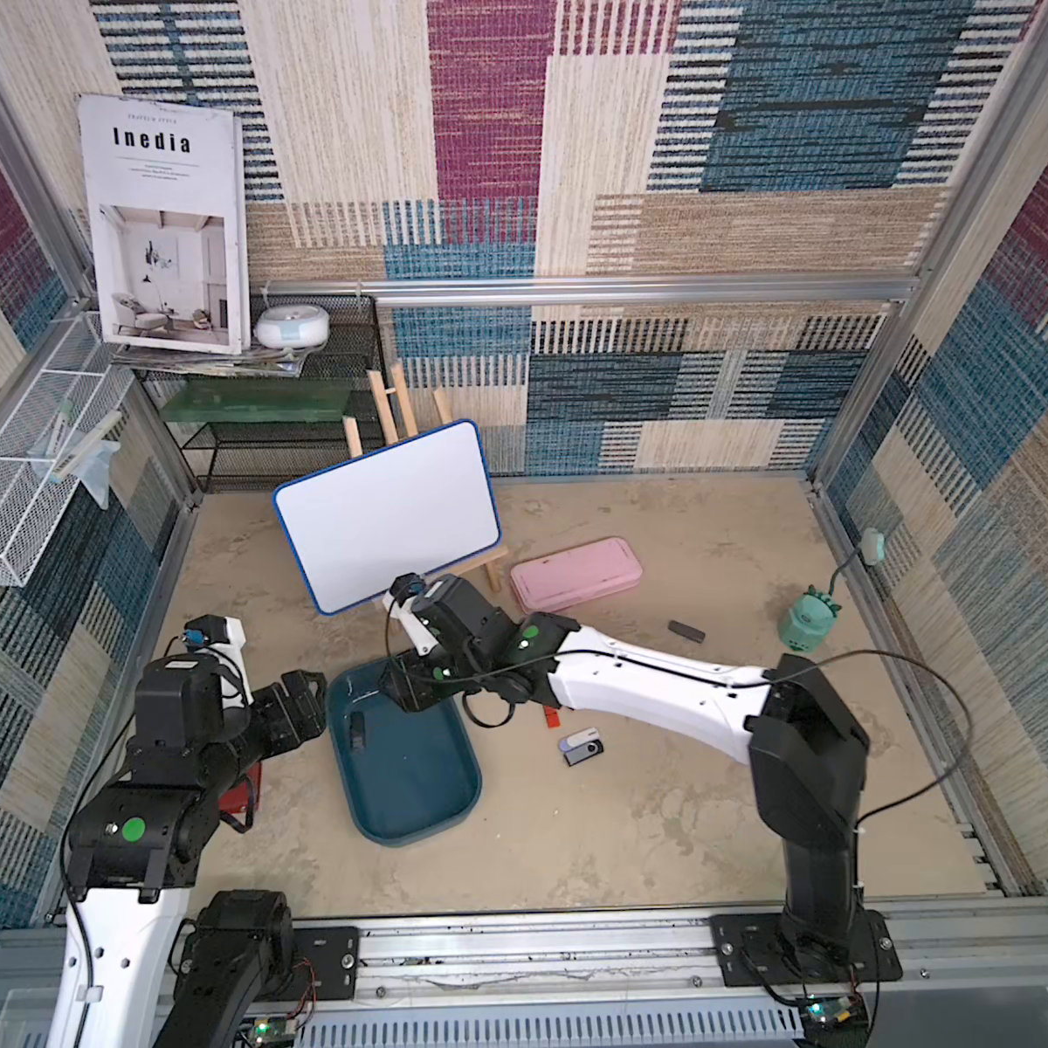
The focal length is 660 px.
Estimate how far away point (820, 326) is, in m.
1.040
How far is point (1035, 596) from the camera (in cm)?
79.9
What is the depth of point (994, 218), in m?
0.845
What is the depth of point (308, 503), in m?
0.866
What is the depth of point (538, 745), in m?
0.920
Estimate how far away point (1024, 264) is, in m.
0.796
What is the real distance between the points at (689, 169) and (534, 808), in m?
0.849
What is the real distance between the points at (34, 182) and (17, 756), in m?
0.707
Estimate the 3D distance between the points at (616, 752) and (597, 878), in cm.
16.1
